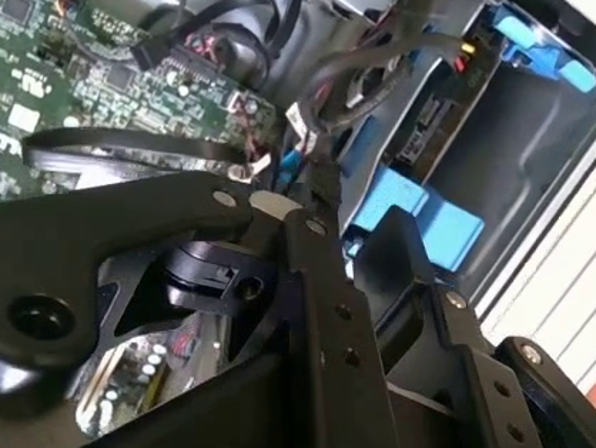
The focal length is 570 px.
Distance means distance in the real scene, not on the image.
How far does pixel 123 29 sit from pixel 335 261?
10.13 inches

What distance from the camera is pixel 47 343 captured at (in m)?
0.065

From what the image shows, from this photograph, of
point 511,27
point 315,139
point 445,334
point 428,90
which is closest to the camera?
point 445,334

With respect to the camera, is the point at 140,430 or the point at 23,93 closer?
the point at 140,430

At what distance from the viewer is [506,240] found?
0.241 meters

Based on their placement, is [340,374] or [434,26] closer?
[340,374]

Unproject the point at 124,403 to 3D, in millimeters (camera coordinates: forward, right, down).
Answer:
(395, -120, 125)

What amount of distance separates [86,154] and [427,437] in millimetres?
147

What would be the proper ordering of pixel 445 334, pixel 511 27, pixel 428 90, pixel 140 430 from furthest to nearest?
pixel 428 90 > pixel 511 27 > pixel 445 334 > pixel 140 430

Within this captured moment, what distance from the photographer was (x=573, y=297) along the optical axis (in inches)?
17.83

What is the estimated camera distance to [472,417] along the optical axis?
8.3 centimetres

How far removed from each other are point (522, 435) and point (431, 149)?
15.9 cm

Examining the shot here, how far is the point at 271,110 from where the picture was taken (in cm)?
34.1

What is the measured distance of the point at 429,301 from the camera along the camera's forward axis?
0.380 ft

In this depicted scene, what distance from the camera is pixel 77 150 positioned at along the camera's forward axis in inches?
7.41

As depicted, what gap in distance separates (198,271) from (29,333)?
3.7 cm

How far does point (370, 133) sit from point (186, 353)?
157 millimetres

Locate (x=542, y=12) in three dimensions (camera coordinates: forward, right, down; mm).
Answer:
(209, 92, -80)

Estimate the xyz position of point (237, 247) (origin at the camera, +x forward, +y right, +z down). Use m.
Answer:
(0.104, -0.011, 0.004)

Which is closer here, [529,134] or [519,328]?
[529,134]

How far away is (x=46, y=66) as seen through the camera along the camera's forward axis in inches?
12.35

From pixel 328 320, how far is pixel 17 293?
0.043 meters

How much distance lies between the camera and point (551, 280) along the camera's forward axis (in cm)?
44.3
